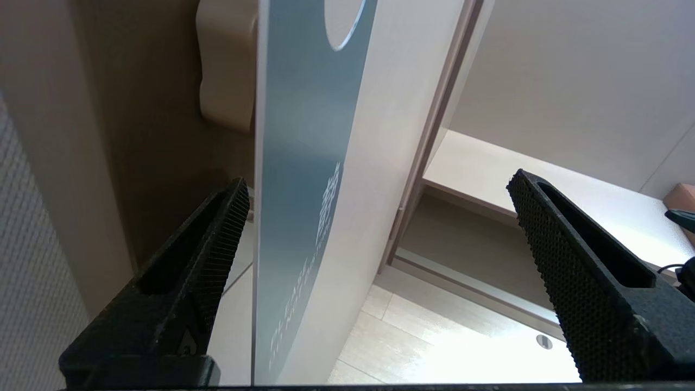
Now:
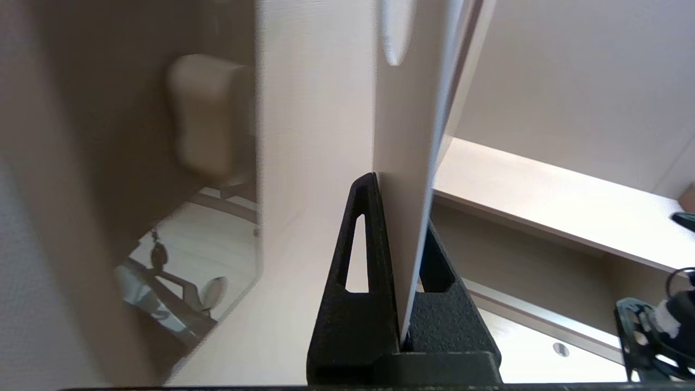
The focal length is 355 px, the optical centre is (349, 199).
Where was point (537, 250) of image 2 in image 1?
[525, 245]
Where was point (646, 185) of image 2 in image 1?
[633, 185]
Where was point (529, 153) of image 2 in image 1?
[523, 149]
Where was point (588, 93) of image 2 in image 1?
[584, 92]
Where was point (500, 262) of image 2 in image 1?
[489, 254]
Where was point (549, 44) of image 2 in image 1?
[549, 40]
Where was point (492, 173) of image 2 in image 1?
[486, 167]
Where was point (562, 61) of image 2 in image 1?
[560, 59]
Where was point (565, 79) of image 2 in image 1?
[562, 76]
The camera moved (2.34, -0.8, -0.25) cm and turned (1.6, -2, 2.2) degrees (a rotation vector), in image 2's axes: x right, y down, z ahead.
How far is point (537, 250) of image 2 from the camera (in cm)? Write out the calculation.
In image 1: (525, 245)
Lens distortion: small
Without the rotation = (525, 245) rotated by (-1.6, 2, -2.2) degrees = (543, 249)
Shift in x = 543 - 537 = 6 px, too small to triangulate
Depth by eye ~ 141.4 cm
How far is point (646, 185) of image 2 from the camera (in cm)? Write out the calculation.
In image 1: (633, 185)
Lens distortion: small
Without the rotation = (633, 185) rotated by (-1.6, 2, -2.2) degrees = (653, 183)
Shift in x = 653 - 646 = 7 px, too small to triangulate
Depth by eye ~ 123.2 cm
